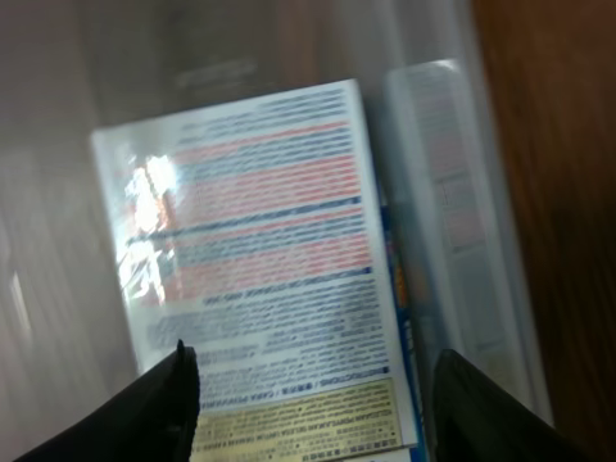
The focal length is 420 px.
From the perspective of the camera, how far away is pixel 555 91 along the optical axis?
0.182 meters

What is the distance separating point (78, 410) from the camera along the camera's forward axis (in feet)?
0.636

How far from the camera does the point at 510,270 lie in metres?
0.187

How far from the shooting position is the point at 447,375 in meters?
0.086

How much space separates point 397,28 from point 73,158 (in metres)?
0.155

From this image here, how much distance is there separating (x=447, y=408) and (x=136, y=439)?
0.195 ft

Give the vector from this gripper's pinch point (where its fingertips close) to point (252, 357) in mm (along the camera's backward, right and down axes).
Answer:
(-60, -22, 12)

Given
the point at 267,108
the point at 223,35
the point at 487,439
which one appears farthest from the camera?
the point at 223,35

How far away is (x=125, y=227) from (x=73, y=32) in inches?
3.83

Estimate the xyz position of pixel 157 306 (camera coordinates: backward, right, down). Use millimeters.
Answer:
(-158, -57, 28)

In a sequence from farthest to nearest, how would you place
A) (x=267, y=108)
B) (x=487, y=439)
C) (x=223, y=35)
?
(x=223, y=35)
(x=267, y=108)
(x=487, y=439)

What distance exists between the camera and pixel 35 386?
19.4cm

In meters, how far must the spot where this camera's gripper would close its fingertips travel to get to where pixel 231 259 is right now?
0.070

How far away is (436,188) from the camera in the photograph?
0.185 m

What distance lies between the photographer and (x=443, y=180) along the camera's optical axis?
185 mm

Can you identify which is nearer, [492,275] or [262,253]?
[262,253]

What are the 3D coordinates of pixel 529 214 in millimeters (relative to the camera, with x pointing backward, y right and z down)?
(-185, 100, -7)

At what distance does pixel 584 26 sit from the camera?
0.591 feet

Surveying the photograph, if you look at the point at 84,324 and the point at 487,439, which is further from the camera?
the point at 84,324

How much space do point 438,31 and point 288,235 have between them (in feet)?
0.376

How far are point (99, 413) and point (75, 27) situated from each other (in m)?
0.183

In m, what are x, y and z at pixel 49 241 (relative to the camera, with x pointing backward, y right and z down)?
(-0.190, -0.117, 0.005)

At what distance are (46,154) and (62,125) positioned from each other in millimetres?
15

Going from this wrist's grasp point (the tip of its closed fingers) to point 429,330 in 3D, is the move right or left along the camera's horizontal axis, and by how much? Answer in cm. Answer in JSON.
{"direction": "right", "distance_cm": 5.4}

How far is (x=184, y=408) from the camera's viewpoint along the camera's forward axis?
0.279ft

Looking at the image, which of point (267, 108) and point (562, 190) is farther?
point (562, 190)

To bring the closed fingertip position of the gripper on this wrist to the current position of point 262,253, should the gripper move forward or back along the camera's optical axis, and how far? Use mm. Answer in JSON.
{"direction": "forward", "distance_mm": 58}
